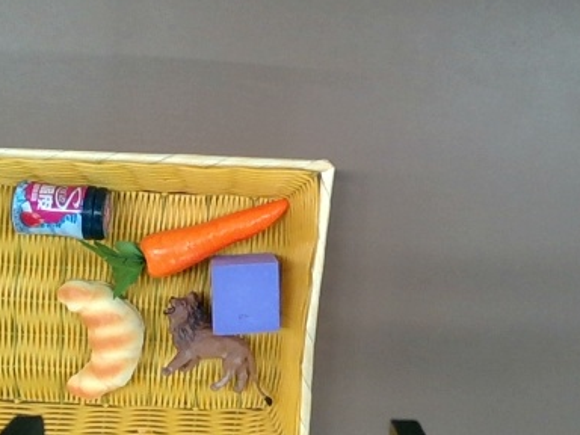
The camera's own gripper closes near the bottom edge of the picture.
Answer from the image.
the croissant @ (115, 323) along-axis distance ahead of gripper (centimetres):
36.5
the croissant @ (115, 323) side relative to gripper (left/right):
left
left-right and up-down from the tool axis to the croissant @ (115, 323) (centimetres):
12.0 to the left, then 7.8 down
